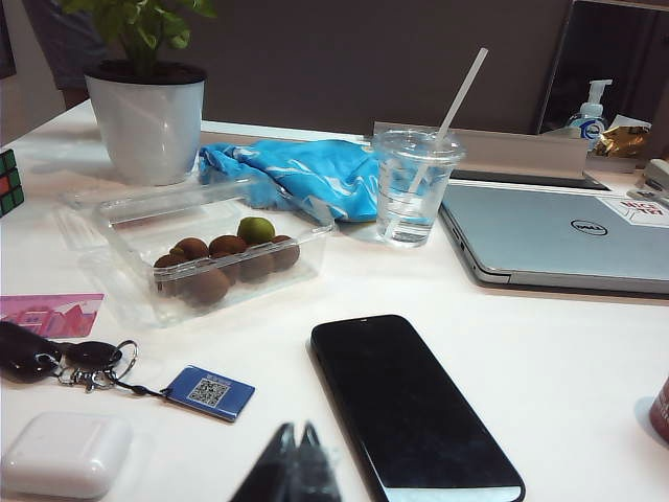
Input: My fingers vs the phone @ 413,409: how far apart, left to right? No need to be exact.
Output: Right 5 cm
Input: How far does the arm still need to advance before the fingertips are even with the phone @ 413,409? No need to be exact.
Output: About 15 cm
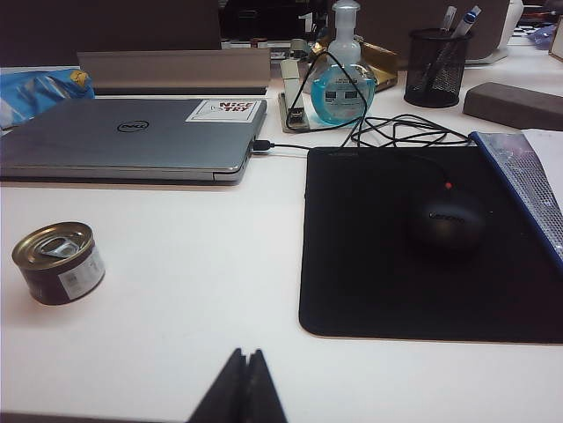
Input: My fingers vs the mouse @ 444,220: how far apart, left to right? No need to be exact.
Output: Right 13 cm
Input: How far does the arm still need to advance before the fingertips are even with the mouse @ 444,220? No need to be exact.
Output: About 21 cm
